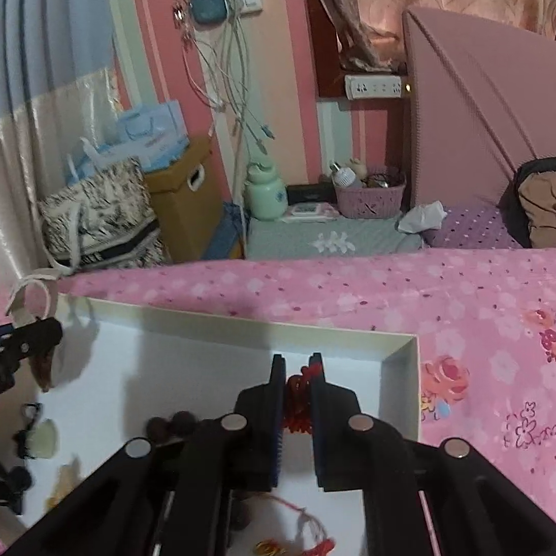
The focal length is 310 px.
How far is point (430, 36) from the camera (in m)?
0.510
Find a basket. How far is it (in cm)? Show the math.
Location: (357, 202)
Edge pixels: (337, 204), (402, 200)
Span in pixels = √((402 − 337)² + (204 − 200)²) = 65 px
Physical span ≈ 17.7 cm
Distance from the camera = focal length × physical span ÷ span in pixels = 310 × 17.7 ÷ 65 = 84.4 cm
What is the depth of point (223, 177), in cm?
90.0
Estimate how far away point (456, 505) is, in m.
0.045
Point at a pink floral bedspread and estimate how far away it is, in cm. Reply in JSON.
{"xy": [552, 360], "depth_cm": 17.0}
